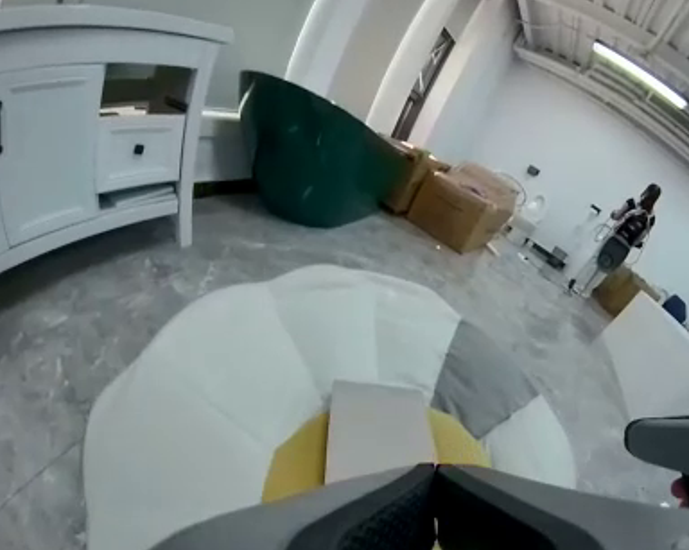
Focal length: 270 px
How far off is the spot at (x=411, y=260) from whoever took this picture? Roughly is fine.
158 centimeters or so.
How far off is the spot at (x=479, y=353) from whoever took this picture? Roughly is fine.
57 centimeters or so.
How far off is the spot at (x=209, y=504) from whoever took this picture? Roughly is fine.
27 centimeters or so.
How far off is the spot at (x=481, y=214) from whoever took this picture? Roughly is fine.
180 centimeters or so.
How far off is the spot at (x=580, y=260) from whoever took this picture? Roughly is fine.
276 centimeters or so.
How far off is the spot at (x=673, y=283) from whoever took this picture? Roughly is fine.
212 centimeters or so.
